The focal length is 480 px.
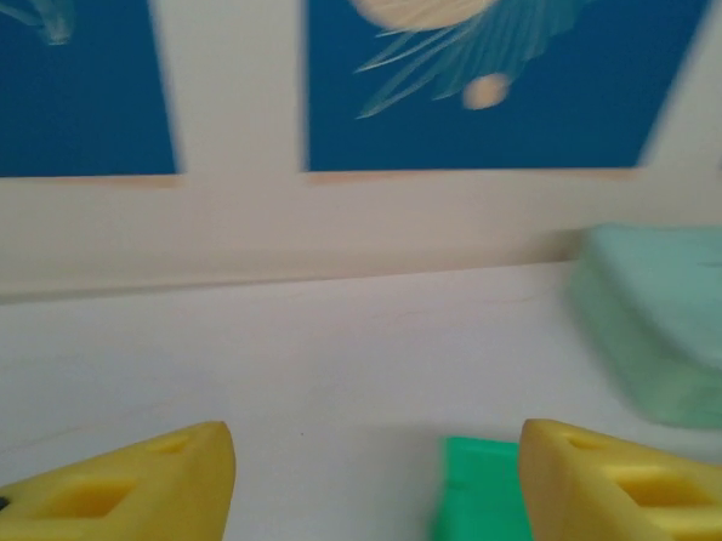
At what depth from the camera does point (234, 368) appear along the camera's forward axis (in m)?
0.452

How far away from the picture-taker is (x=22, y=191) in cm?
47.5

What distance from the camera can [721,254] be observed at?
49.7 cm

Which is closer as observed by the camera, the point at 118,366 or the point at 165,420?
the point at 165,420

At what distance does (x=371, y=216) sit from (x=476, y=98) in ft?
0.559

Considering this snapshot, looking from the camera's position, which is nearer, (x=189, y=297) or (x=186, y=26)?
(x=186, y=26)

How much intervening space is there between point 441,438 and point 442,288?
8.03 inches

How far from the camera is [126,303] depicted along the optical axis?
51.1 cm

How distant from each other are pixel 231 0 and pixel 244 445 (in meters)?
0.375

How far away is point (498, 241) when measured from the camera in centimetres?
60.8

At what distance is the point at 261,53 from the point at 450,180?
242mm

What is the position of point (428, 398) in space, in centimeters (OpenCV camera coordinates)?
(6.3, 11.8, 43.8)

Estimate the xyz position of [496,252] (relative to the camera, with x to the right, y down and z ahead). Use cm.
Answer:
(17.7, -2.3, 61.8)

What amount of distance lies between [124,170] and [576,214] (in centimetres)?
52.8

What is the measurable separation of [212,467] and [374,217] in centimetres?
48.5

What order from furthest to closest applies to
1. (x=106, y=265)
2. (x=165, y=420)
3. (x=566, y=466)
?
(x=106, y=265)
(x=165, y=420)
(x=566, y=466)

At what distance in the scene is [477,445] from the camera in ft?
1.029

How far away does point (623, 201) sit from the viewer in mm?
603

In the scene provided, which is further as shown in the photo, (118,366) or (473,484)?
(118,366)

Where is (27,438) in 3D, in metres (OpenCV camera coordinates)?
(-0.267, 0.135, 0.383)

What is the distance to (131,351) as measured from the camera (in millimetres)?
461

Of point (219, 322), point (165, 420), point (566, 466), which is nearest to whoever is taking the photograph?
point (566, 466)

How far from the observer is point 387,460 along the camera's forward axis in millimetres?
386
